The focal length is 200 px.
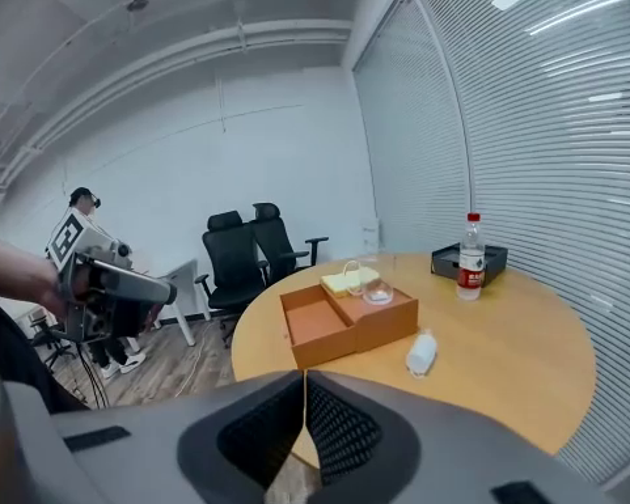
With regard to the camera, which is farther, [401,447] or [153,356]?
[153,356]

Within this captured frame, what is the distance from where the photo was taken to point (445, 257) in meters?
0.636

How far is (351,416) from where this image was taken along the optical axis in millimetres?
58

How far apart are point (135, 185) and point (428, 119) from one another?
9.187 feet

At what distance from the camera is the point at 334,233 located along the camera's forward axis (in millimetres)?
2123

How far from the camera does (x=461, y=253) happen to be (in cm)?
45.9

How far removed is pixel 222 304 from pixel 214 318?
856 millimetres

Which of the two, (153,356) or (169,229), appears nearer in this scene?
(153,356)

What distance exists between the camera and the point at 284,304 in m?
0.540

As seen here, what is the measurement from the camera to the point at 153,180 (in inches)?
70.41

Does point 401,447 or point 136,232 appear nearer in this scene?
point 401,447

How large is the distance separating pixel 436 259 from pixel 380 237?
1.267 metres

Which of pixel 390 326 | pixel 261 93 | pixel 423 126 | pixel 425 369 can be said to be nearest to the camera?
pixel 425 369

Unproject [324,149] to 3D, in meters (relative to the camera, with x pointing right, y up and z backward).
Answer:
(0.097, 1.060, -1.959)

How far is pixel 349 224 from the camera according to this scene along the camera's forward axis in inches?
83.28

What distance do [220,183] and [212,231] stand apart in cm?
50.5

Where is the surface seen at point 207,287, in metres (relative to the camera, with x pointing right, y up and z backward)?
(-0.972, -0.305, -1.626)

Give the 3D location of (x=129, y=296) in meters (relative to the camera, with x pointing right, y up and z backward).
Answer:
(-0.195, -0.041, -0.156)

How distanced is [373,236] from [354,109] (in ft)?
4.511

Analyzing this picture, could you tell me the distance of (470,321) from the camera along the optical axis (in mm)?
369

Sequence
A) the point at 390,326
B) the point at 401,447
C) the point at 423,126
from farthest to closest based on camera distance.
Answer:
1. the point at 423,126
2. the point at 390,326
3. the point at 401,447

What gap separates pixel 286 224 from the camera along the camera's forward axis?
6.722 feet

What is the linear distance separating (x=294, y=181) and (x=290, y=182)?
4.2 centimetres
